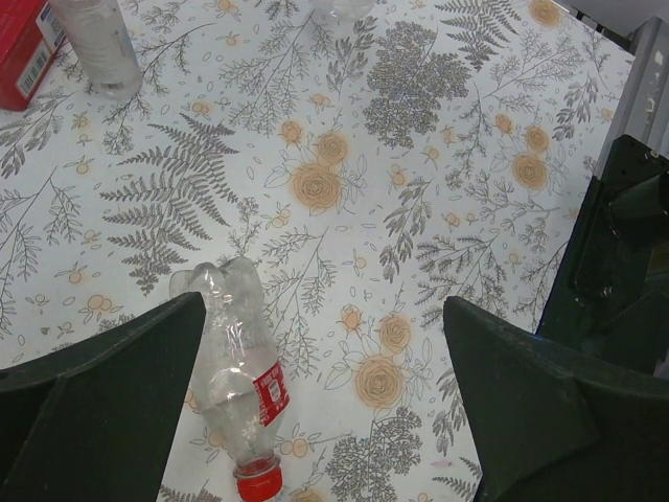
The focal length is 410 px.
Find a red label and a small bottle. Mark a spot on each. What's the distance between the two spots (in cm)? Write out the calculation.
Red label: at (270, 386), depth ≈ 26.2 cm
Small bottle: at (94, 26), depth ≈ 27.2 cm
Gap across the image ≈ 26.6 cm
Depth gap = 27.2 − 26.2 = 1.0 cm
Straight-line distance = √(gap across the image² + depth gap²) = √(26.6² + 1.0²) = 26.6 cm
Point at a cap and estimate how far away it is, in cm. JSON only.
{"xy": [273, 480], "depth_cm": 26.6}
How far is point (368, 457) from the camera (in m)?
0.31
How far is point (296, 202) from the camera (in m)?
0.35
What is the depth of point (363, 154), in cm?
37.6
